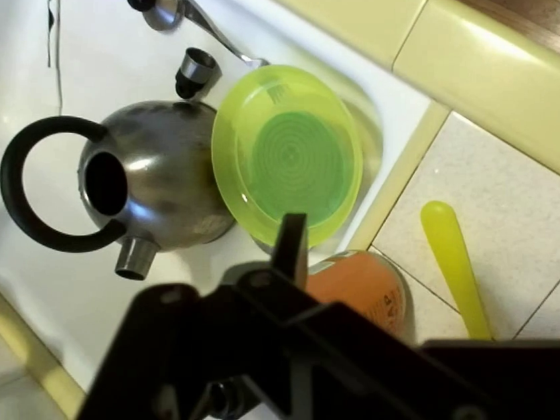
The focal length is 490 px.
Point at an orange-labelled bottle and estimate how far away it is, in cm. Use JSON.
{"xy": [362, 292], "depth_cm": 30.5}
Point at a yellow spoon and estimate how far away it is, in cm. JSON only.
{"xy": [451, 259], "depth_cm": 30.9}
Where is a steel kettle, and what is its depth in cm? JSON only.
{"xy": [165, 173], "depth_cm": 54.6}
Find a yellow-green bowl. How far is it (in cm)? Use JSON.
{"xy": [288, 152], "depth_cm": 51.5}
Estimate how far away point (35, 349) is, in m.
0.581
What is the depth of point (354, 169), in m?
0.469
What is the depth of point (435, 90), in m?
0.299
